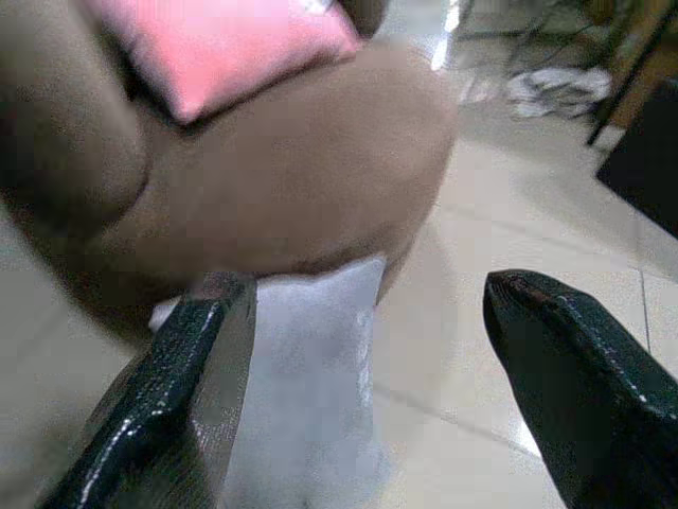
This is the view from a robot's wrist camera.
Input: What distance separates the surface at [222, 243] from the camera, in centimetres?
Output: 50.5 centimetres
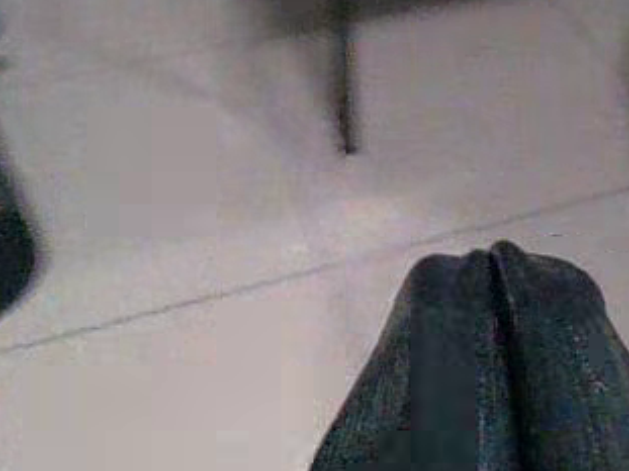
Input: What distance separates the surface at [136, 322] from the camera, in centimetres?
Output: 101.1 centimetres
